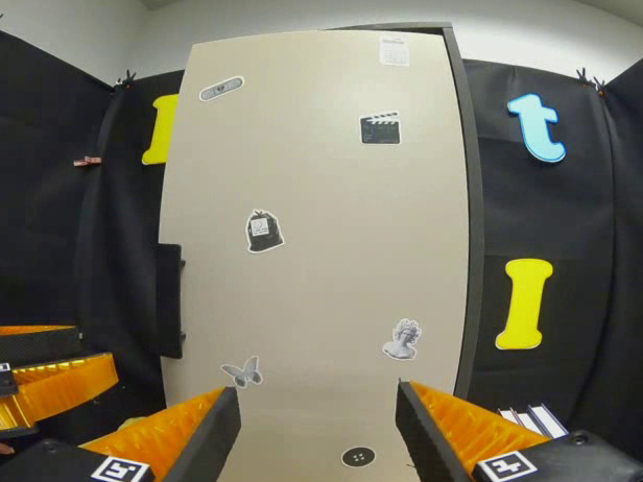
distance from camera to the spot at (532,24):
128.1 centimeters
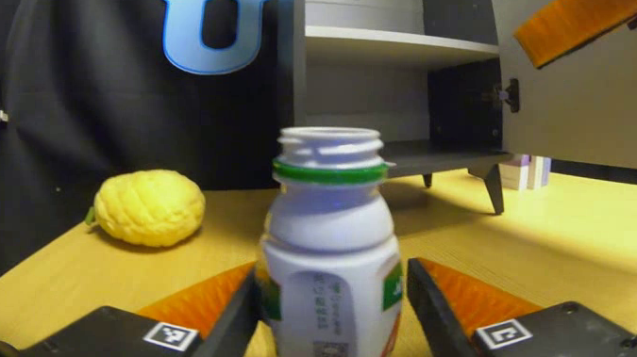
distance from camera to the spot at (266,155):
83.4 centimeters
